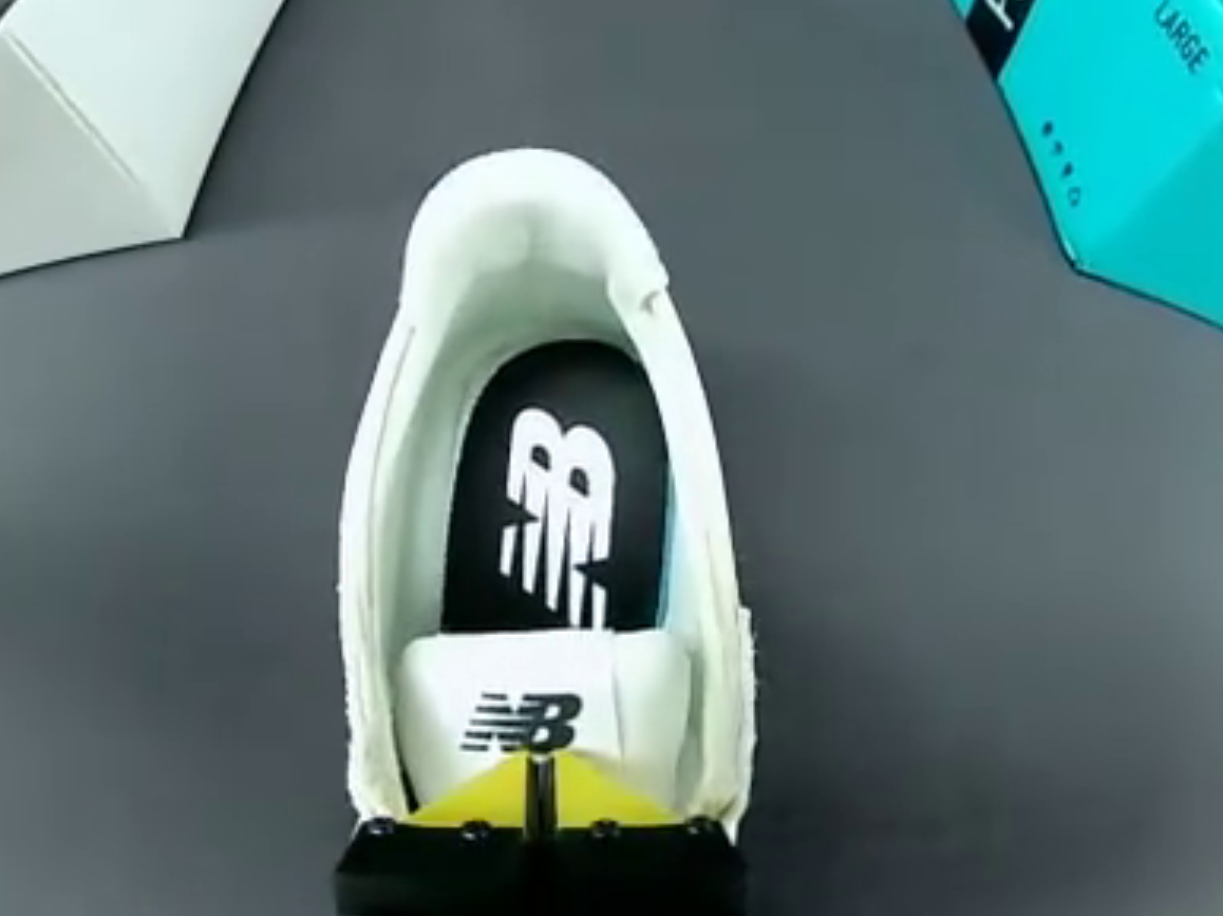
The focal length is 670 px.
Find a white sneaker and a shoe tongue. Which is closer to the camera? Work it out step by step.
White sneaker: pixel (537, 515), depth ≈ 17.1 cm
Shoe tongue: pixel (600, 695), depth ≈ 11.3 cm
Depths: 11.3 < 17.1
Closer to the camera: shoe tongue
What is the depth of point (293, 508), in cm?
21.8
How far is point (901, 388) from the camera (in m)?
0.218
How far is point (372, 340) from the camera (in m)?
0.229
